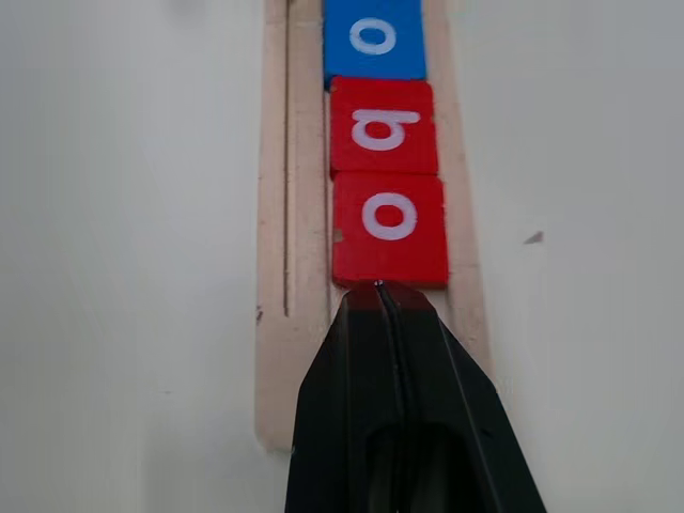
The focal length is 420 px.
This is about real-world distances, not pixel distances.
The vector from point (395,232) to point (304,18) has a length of 69 millimeters.
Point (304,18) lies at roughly 120 millimeters from the camera.
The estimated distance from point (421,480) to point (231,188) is 83 millimeters.
